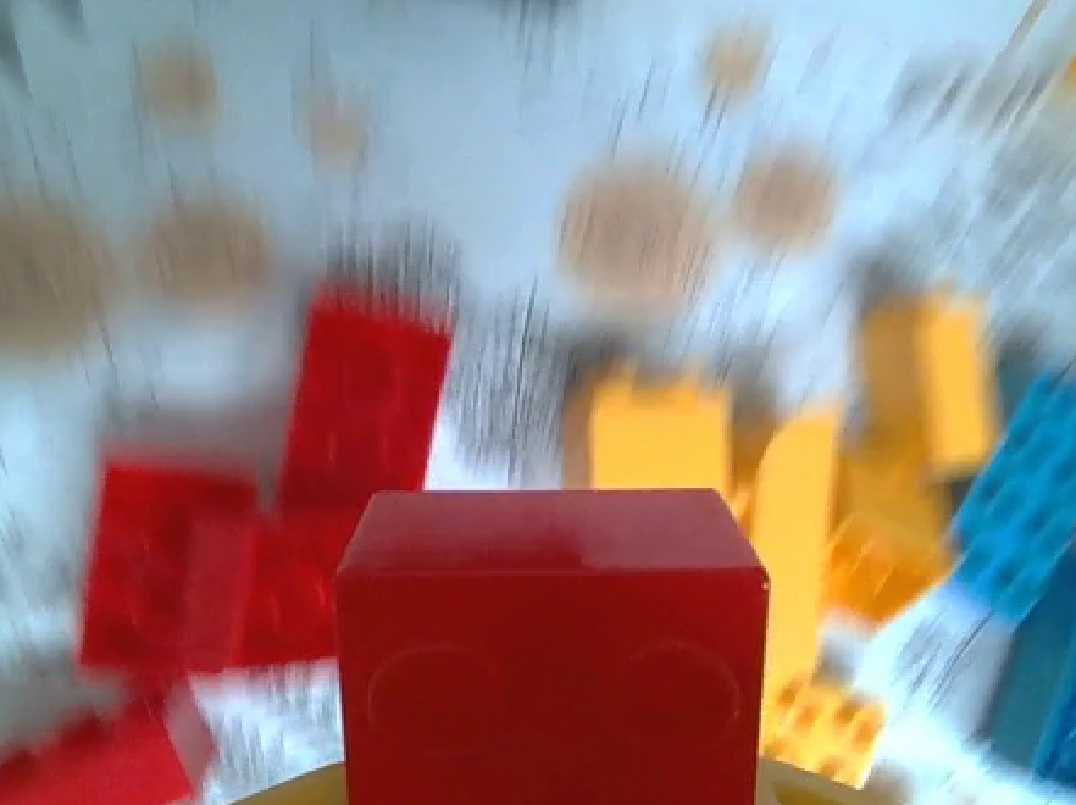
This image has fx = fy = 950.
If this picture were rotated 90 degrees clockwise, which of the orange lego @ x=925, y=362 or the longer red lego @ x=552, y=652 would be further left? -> the longer red lego
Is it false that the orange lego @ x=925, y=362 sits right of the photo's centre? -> no
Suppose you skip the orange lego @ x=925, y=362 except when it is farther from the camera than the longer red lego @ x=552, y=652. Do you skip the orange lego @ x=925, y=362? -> no
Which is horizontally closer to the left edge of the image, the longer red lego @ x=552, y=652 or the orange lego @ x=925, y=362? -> the longer red lego
